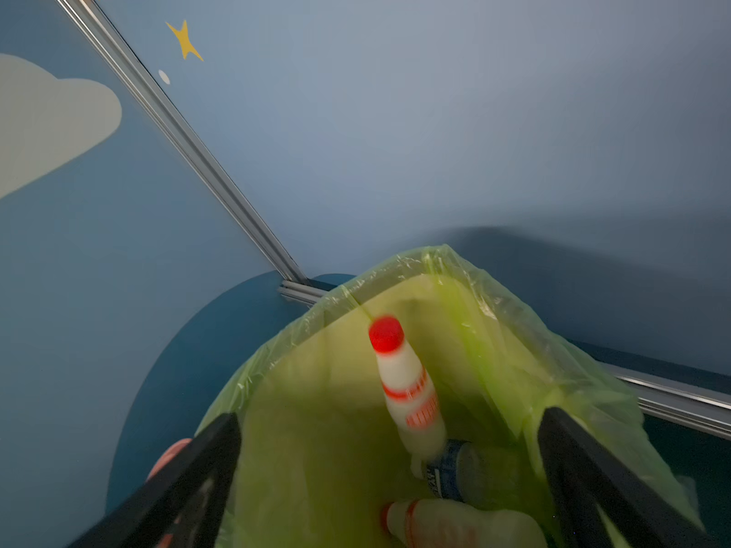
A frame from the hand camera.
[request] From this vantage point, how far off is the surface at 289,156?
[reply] roughly 43.3 centimeters
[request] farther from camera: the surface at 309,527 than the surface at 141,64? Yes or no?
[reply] no
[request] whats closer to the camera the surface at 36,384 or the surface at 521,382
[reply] the surface at 521,382
